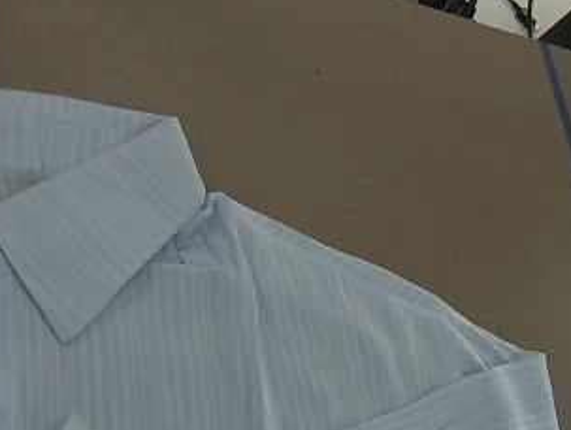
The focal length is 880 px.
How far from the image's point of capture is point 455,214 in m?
0.51

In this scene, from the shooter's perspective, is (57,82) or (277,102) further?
(277,102)

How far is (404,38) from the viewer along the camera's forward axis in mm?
565

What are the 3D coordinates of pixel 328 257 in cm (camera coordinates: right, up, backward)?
(2.2, -2.2, -44.9)

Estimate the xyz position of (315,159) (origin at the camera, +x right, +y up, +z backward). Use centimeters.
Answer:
(1.6, 3.0, -47.6)

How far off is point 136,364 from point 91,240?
5.8cm

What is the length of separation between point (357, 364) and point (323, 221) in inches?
3.11

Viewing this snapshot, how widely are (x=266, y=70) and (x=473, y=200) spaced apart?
14.7cm

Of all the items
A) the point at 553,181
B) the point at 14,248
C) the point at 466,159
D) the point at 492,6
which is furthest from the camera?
the point at 492,6

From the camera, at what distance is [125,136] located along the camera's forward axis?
42.1 cm

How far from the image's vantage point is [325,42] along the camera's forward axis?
1.720ft

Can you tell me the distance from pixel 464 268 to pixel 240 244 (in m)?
0.14

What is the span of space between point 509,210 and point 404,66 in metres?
0.11

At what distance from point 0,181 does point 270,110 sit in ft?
0.50

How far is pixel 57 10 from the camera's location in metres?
0.44

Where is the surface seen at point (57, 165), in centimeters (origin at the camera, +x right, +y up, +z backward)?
(-9.9, 2.1, -39.6)

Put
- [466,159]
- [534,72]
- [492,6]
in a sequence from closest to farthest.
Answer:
[466,159] → [534,72] → [492,6]

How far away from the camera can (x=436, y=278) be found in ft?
1.57

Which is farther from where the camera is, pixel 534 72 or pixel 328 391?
pixel 534 72

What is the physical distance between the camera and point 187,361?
381mm

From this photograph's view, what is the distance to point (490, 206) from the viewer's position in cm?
53.1

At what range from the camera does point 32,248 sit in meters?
0.37

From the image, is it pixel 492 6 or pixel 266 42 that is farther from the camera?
pixel 492 6
